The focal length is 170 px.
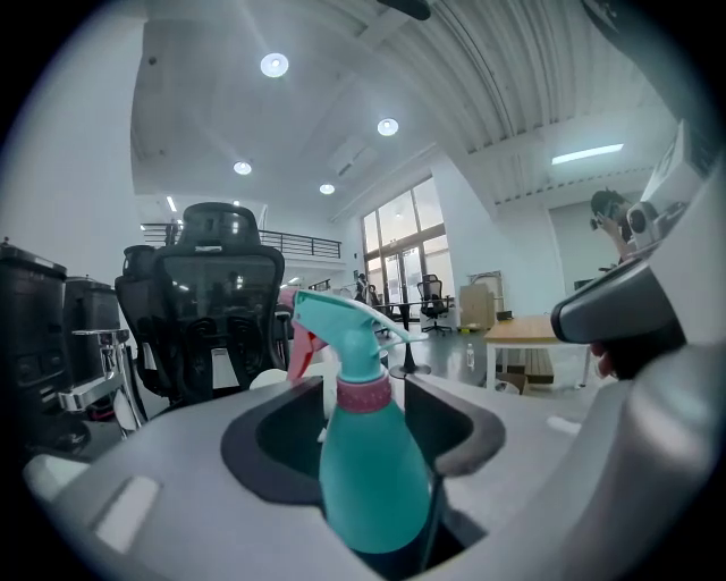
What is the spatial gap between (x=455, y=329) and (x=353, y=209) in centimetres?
532.9

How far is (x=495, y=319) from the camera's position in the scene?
10.378 feet

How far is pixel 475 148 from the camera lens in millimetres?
1636

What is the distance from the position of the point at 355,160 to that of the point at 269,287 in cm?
503.1

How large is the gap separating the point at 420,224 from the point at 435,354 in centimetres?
389.6

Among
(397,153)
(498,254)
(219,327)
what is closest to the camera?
(219,327)

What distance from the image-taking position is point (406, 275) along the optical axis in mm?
5307

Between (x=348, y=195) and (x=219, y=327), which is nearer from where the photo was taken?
(x=219, y=327)

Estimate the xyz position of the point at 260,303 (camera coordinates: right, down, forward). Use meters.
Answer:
(-0.416, 0.050, 0.616)

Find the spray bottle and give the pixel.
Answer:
[373, 454]

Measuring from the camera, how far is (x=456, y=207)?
374.6 centimetres

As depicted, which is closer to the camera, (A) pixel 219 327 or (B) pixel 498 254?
(A) pixel 219 327

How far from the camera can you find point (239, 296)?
568 millimetres

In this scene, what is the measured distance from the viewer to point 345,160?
4147 millimetres

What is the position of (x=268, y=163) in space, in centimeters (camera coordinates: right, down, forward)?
(-286.1, -376.1, 397.1)

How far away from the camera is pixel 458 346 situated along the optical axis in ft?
8.486

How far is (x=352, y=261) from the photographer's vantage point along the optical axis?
6.581m

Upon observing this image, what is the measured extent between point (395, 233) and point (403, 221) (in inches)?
18.28
